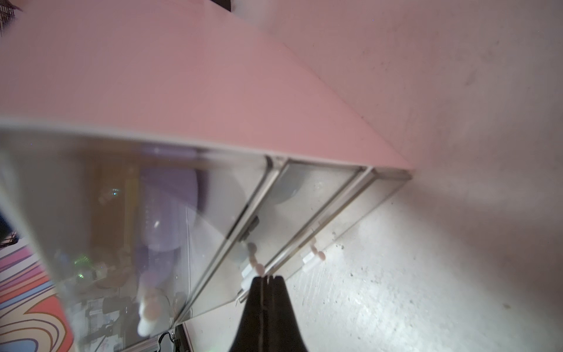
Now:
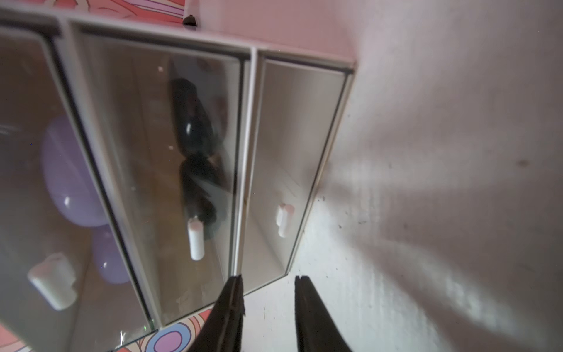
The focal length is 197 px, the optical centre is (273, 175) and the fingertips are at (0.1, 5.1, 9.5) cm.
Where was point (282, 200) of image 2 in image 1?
[314, 246]
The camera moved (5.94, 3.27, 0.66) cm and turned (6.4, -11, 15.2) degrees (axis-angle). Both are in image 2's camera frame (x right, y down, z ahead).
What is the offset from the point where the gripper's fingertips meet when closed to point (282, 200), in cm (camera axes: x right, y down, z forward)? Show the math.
Match in image 1: (314, 246)
Lens distortion: small
With the camera's turn undone = (314, 246) rotated by (-6.4, 11, -15.2) degrees = (381, 258)
Parallax in x = 381 - 282 = 99 px
Pixels from centre = 381 - 273 = 108 px
Depth = (focal length × move right - pixels from centre × move ahead) / parallax = (197 × 5.94 - 108 × 0.66) / 99 = (1170.18 - 71.28) / 99 = 1098.9 / 99 = 11.1 cm
Right of the camera = (x - centre x) × depth / focal length = (282 - 273) × 11.1 / 197 = 0.5 cm
Down from the camera = (y - centre y) × depth / focal length = (200 - 175) × 11.1 / 197 = 1.4 cm
Offset = (right, down, depth) - fingertips = (0.5, 1.4, 11.1) - (0.1, 5.1, 9.5) = (0.4, -3.7, 1.6) cm
Would closing now pinch that exact spot? no
